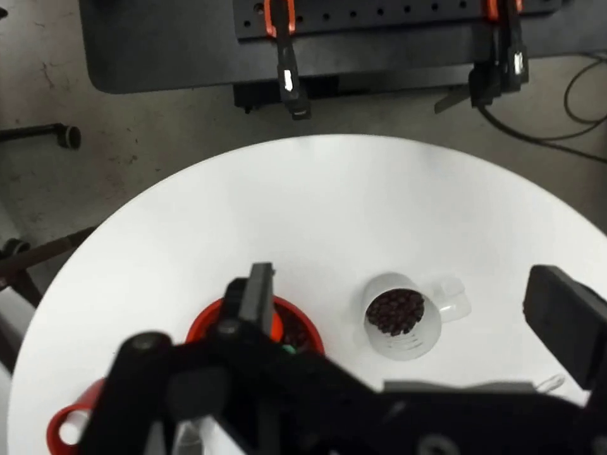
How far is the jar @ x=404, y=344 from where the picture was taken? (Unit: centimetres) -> 58.4 cm
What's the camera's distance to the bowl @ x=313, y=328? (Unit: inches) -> 21.5 in
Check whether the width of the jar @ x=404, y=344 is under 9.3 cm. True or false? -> false
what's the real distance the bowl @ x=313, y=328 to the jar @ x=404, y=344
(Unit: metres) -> 0.124 m
